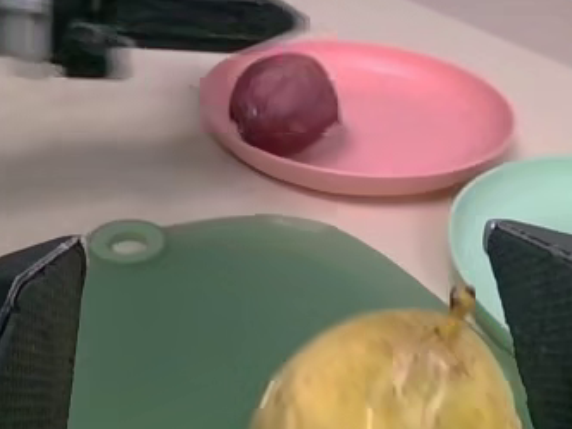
> How far would I have to move to get from the pink plate at (417, 131) to the purple-red egg at (283, 100) in a straight line in centimetres?
9.9
> In this picture, how far from the camera is the spot at pixel (202, 111) in centimetres?
41.9
> Which sits further from the lens, the spot at pixel (364, 190) or the pink plate at (417, 131)?
pink plate at (417, 131)
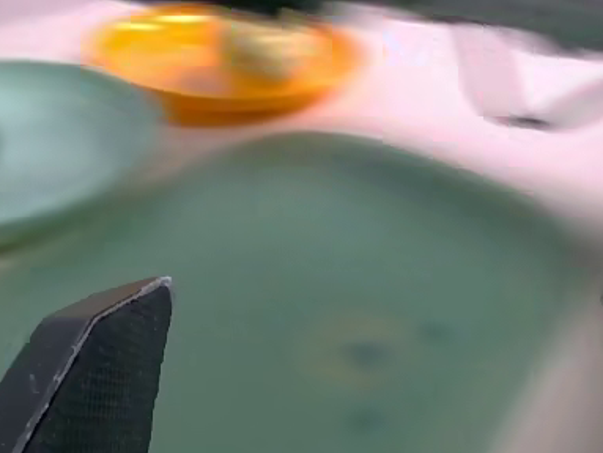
> How far would I have to move to get from the pale fruit at (257, 49) to the spot at pixel (99, 386) in a straight line in centimetres?
37.3
> In this picture, how far from the camera is the pale fruit at (257, 49) in centimetres?
42.1
> Which sits further from the lens, the spot at pixel (449, 14) or the spot at pixel (38, 408)?
spot at pixel (449, 14)
